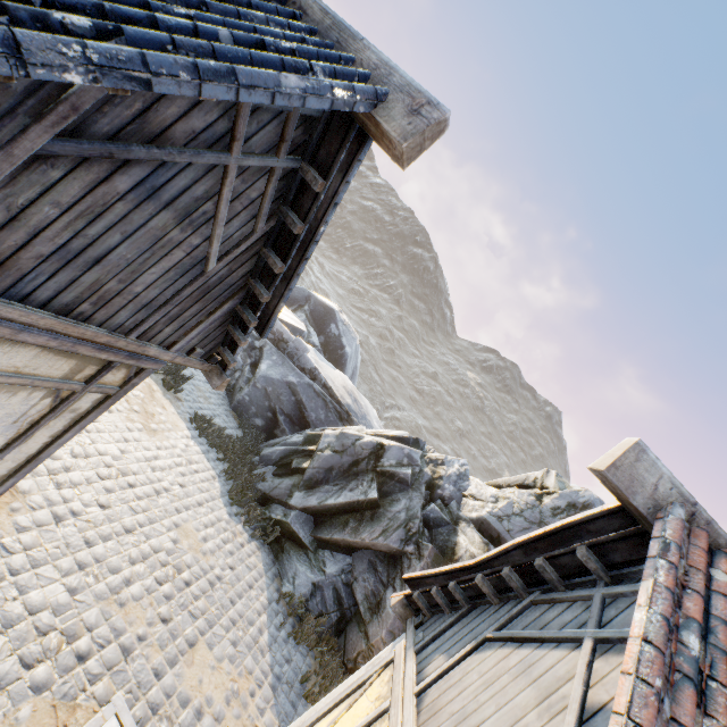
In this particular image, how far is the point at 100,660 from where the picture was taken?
4348 millimetres

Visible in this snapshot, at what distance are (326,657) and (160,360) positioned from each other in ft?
23.9

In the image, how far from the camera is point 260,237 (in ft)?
11.4

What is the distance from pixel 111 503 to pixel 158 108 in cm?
619

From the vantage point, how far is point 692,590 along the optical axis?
211 centimetres

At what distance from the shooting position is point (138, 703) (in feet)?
14.3

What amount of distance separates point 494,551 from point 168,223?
4.15 m

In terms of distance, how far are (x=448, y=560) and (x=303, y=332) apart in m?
14.1

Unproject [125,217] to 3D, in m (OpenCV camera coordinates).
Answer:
(-1.61, -0.99, 2.45)

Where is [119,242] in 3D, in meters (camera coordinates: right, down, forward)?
(-1.72, -0.86, 2.57)

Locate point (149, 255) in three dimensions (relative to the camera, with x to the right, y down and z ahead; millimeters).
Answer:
(-1659, -841, 2816)

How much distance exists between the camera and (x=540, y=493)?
390 inches

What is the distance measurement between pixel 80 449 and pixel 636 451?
7716 mm

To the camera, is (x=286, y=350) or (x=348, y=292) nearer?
(x=286, y=350)

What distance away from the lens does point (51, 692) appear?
3789 millimetres

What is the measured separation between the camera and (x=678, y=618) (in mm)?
1980

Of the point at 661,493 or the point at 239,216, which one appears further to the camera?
the point at 239,216

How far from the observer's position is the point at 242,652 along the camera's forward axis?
6.15 metres

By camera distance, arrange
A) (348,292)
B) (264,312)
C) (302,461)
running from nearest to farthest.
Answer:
(264,312)
(302,461)
(348,292)

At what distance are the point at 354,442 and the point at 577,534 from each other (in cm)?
809

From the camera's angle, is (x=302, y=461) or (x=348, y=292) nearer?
(x=302, y=461)

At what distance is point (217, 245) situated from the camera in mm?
3145

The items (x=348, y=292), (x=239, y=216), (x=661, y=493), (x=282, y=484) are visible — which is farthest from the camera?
(x=348, y=292)
